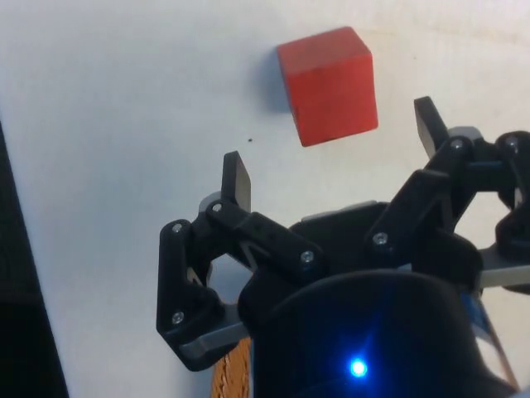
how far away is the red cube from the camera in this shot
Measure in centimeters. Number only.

27.8

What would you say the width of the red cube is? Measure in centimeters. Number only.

4.8

